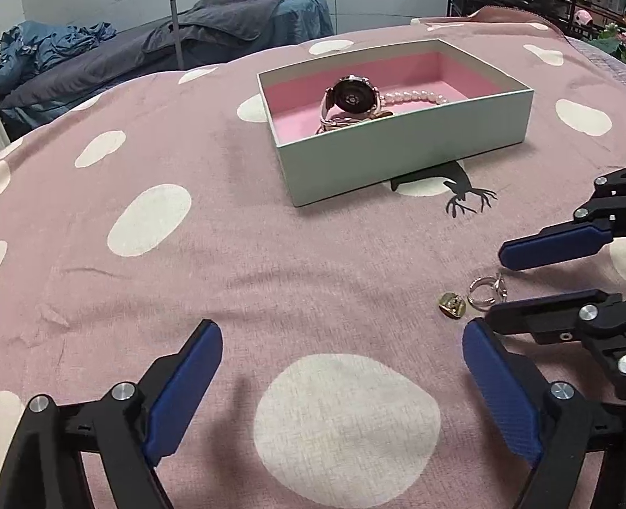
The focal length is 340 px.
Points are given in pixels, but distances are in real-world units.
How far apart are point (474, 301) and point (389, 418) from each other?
2.93 inches

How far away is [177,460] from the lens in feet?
0.366

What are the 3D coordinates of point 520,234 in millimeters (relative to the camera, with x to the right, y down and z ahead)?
(123, -10, 172)

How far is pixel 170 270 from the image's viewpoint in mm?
184

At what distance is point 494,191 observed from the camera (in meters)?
0.199

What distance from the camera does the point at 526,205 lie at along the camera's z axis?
0.185 metres

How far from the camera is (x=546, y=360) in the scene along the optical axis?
0.119 metres

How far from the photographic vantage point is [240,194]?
0.756 ft

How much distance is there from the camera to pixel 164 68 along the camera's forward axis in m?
0.805

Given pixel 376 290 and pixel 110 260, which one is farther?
pixel 110 260

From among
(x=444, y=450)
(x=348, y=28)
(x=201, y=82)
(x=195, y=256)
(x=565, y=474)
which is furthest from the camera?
(x=348, y=28)

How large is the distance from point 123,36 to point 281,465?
166.8 centimetres

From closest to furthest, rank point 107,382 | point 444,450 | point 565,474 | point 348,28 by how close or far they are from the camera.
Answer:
point 565,474, point 444,450, point 107,382, point 348,28

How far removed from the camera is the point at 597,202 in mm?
114

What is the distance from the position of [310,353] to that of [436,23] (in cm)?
61.5

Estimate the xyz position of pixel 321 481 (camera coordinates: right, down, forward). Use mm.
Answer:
(1, 83, 102)

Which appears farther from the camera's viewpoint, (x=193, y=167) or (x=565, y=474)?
(x=193, y=167)

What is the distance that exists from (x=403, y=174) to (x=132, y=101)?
1.317 feet

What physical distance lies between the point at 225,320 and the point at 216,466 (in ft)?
0.236

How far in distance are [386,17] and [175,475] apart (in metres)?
1.566

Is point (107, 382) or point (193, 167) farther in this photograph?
point (193, 167)

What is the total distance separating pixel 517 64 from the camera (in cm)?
31.9

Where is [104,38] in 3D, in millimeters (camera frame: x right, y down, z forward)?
(-1112, -1069, 1209)
